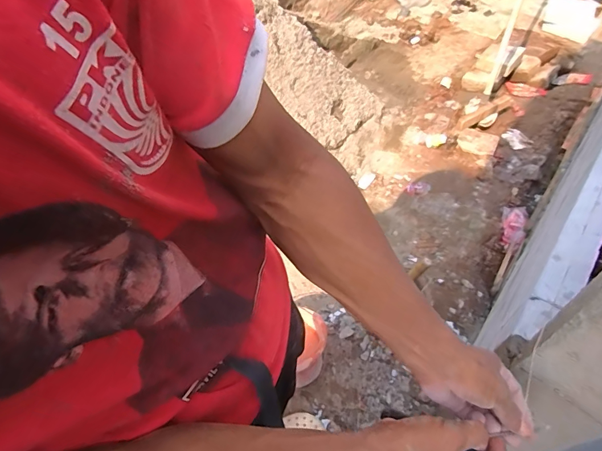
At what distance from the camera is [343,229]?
31.6 centimetres

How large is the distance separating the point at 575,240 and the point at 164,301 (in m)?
0.801

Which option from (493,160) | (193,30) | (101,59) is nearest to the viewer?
(101,59)

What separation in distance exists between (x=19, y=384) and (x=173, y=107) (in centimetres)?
16.0

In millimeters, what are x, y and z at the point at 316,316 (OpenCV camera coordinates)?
(52, 289, 1211)

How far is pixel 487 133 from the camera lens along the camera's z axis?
1.918 meters

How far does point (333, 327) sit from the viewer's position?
1.336m

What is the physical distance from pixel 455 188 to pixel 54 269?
5.794ft

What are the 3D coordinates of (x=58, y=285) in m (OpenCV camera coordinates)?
(-0.132, 0.033, 0.215)

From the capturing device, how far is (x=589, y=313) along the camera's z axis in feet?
1.156

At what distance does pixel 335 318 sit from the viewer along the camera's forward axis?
1.353m

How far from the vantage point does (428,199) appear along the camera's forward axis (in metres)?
1.729

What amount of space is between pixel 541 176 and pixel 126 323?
1902 mm

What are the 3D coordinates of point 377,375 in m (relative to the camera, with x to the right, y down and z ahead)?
(0.245, 0.480, 1.207)

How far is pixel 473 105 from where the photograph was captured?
6.500 ft

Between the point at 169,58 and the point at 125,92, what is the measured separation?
0.095 feet

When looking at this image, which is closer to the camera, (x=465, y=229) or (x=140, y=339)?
(x=140, y=339)

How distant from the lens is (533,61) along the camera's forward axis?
224.4cm

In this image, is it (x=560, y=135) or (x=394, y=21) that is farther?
(x=394, y=21)

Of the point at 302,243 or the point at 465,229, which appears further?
the point at 465,229

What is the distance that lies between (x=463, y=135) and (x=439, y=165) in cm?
20.0

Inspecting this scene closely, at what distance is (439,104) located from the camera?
2070mm

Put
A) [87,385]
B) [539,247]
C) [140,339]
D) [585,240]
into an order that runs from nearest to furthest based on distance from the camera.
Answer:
[87,385], [140,339], [585,240], [539,247]
